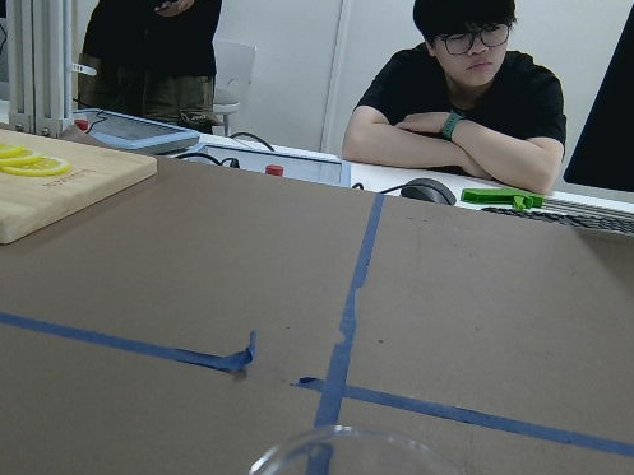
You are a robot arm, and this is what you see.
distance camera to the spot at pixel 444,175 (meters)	1.292
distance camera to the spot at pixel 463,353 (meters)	0.348
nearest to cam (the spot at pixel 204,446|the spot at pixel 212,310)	spot at pixel 204,446
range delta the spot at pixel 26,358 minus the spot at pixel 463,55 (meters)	-0.861
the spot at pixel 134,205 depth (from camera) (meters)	0.512
